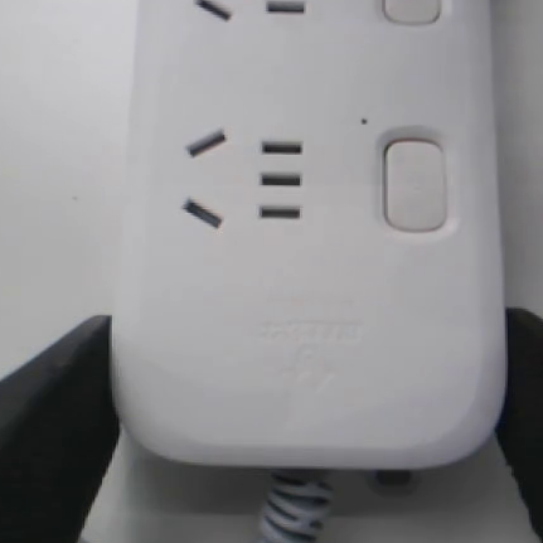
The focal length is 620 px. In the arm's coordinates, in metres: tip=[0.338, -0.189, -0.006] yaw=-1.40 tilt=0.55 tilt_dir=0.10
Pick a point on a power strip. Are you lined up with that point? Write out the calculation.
Power strip: pixel (304, 258)
Spot straight below the gripper: (309, 382)
Gap right in the picture ≈ -0.001 m
Gap up in the picture ≈ 0.022 m
Picture right, in the arm's axes = (cos(yaw), sin(yaw)) = (cos(-1.40), sin(-1.40)) = (0.170, -0.985)
Picture up, in the arm's axes = (-sin(yaw), cos(yaw)) = (0.985, 0.170)
Move = gap right · picture right + gap up · picture up = -0.001 · (0.170, -0.985) + 0.022 · (0.985, 0.170) = (0.021, 0.005) m
Target = tip + move = (0.338, -0.189) + (0.021, 0.005) = (0.359, -0.184) m
Distance to move = √(0.021² + 0.005²) = 0.022 m
Lined up (within 0.02 m)? 0.022 ≥ 0.02, so no
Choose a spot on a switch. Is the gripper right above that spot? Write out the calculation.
Switch: pixel (415, 184)
Spot straight below the gripper: (309, 382)
Gap right in the picture ≈ 0.018 m
Gap up in the picture ≈ 0.035 m
Picture right, in the arm's axes = (cos(yaw), sin(yaw)) = (cos(-1.40), sin(-1.40)) = (0.170, -0.985)
Picture up, in the arm's axes = (-sin(yaw), cos(yaw)) = (0.985, 0.170)
Move = gap right · picture right + gap up · picture up = 0.018 · (0.170, -0.985) + 0.035 · (0.985, 0.170) = (0.038, -0.012) m
Target = tip + move = (0.338, -0.189) + (0.038, -0.012) = (0.376, -0.201) m
Distance to move = √(0.038² + (-0.012)²) = 0.040 m
Lined up (within 0.02 m)? 0.040 ≥ 0.02, so no
